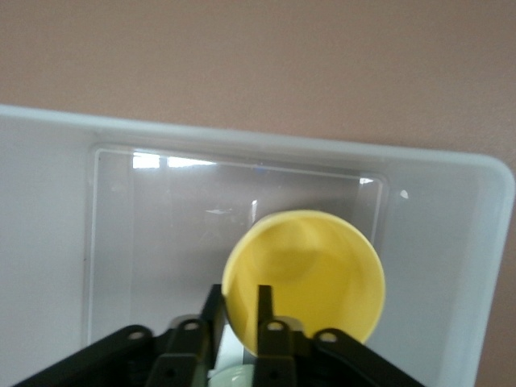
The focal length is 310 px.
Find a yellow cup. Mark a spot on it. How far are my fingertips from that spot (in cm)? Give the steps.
Where the fingertips would meet: pixel (240, 315), depth ≈ 16.4 cm
Yellow cup: pixel (321, 268), depth ≈ 20.6 cm
Ahead = object depth − fingertip depth = 20.6 − 16.4 = 4.2 cm
Right of the fingertips ≈ 5.0 cm
Down from the fingertips ≈ -1.5 cm
Distance = √(ahead² + right² + down²) = √(4.2² + 5.0² + (-1.5)²) = 6.7 cm
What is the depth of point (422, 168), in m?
0.23
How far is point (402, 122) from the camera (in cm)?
22.3
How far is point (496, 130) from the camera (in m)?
0.22
